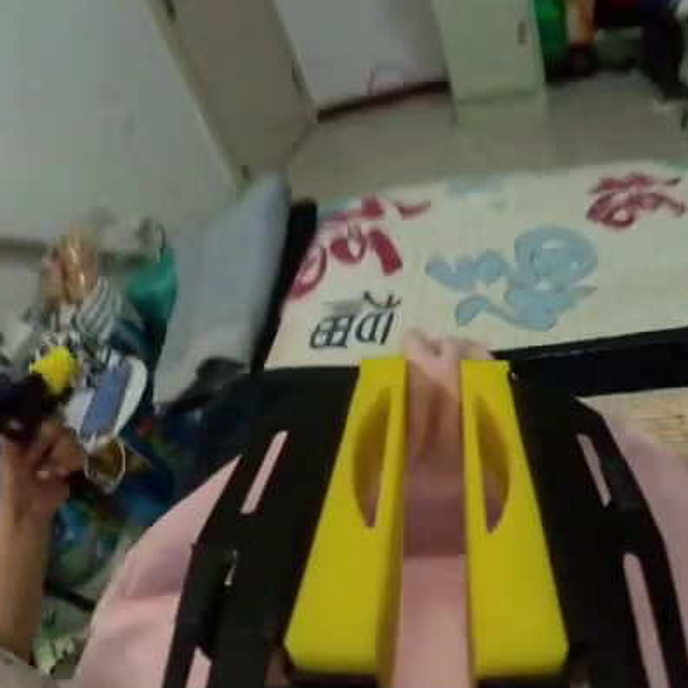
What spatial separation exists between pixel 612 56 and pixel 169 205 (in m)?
2.599

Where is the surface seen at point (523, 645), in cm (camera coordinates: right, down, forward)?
(2.3, 4.1, 5.5)

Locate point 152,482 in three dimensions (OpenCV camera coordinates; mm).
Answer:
(-488, 333, 1157)

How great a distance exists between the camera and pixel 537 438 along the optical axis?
89 mm

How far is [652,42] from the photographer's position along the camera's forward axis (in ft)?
6.703

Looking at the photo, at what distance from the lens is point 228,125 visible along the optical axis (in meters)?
2.565

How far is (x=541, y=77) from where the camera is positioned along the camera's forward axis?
223.6 centimetres

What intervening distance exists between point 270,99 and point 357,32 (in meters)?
0.728

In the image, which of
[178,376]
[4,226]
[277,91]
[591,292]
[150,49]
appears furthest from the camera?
[277,91]

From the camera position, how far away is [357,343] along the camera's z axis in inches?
23.02

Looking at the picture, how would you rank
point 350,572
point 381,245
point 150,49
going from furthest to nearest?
point 150,49, point 381,245, point 350,572

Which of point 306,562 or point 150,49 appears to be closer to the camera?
point 306,562

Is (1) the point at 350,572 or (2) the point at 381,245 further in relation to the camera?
(2) the point at 381,245

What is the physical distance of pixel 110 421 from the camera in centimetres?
109.5

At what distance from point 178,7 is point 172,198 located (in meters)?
1.042

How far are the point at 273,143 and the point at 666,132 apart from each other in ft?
7.299

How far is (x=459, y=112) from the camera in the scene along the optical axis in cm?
250.7

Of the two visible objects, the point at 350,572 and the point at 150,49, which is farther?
the point at 150,49

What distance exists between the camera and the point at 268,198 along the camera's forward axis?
1.055 meters

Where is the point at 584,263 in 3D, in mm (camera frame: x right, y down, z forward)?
(287, -102, 537)

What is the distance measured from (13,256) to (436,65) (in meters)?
2.669

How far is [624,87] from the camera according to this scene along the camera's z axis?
221.7 cm

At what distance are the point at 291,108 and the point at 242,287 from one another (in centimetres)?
262.7
